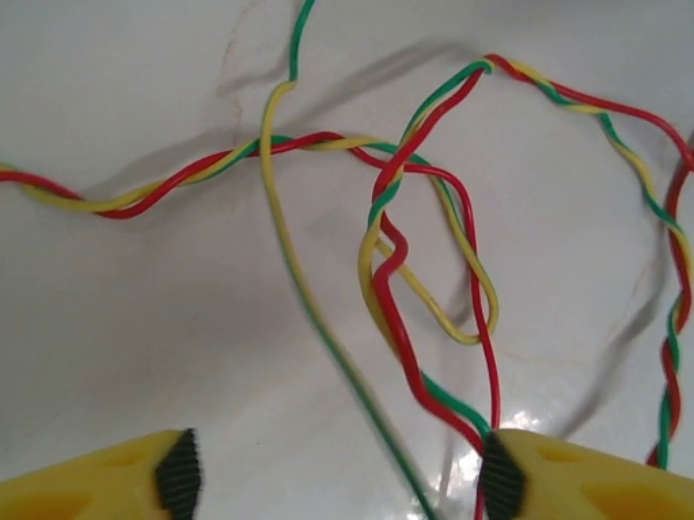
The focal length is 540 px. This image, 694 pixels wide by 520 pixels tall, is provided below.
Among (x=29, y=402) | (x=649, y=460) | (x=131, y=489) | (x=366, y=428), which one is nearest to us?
(x=131, y=489)

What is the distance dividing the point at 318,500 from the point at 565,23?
189mm

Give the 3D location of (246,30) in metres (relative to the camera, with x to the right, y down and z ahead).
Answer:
(-0.031, -0.072, 0.165)

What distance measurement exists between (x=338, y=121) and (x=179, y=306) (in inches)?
2.98

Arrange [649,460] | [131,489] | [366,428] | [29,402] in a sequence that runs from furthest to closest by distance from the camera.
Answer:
[649,460]
[366,428]
[29,402]
[131,489]

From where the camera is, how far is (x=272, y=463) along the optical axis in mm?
155

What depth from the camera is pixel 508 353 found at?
0.181 metres

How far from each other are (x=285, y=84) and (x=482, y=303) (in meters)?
0.096

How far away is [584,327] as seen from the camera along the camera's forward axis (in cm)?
19.0

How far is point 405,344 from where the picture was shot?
0.559 ft

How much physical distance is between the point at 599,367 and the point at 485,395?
46mm

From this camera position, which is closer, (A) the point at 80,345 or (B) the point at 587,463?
(B) the point at 587,463

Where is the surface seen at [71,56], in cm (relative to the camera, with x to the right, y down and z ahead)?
(-7.9, -5.8, 14.9)

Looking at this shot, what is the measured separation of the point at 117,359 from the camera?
0.476ft

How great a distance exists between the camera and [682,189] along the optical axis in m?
0.210

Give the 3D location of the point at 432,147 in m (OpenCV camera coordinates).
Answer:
(0.029, -0.038, 0.180)

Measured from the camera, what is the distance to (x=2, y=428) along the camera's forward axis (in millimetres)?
135

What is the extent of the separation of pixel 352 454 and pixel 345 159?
0.299 feet

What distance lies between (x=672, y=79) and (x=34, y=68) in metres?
0.229

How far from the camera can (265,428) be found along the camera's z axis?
0.155 m

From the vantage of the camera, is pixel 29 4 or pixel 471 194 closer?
pixel 29 4

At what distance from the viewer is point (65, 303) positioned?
143 millimetres

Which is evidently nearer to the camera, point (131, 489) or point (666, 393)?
point (131, 489)
